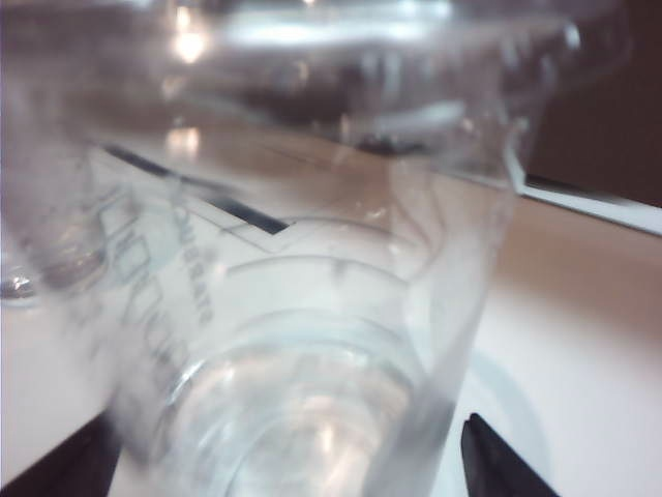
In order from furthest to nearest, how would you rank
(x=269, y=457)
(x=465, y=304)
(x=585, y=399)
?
(x=465, y=304) > (x=585, y=399) > (x=269, y=457)

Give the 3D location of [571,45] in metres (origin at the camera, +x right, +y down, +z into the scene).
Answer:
(0.129, -0.111, 0.261)

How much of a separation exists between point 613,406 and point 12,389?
238 mm

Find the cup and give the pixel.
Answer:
(309, 342)

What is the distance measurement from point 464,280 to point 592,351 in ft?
0.23

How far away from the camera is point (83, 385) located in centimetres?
19.4

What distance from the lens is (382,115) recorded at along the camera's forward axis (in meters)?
0.34

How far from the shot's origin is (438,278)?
0.837 ft

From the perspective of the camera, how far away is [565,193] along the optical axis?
0.32 metres

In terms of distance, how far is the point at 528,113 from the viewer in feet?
0.97

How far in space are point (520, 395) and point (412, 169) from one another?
0.18m

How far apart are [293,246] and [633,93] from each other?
20.0cm

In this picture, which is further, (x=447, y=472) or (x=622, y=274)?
(x=622, y=274)

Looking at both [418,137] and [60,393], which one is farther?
[418,137]

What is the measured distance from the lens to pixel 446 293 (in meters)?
0.24

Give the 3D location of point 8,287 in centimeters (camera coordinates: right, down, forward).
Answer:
(-16.2, 2.0, 23.4)

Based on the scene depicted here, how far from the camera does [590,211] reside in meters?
0.30

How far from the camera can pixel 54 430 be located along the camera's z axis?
176 mm
